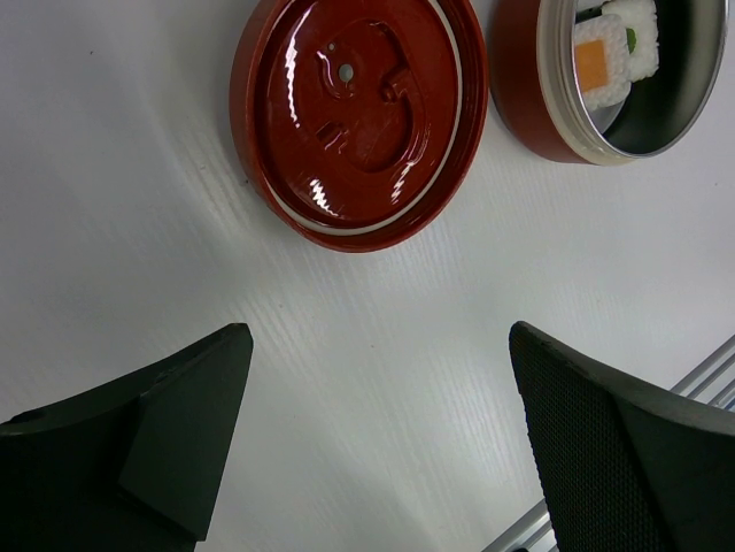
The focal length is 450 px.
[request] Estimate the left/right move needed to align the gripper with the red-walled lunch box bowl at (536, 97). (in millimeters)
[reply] 75 millimeters to the right
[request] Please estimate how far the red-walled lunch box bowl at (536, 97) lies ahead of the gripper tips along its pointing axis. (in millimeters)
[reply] 119 millimeters
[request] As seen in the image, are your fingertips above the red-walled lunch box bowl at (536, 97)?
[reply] No
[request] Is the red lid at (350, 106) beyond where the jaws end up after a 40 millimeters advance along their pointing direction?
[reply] Yes
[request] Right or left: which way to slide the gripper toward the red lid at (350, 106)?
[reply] Left
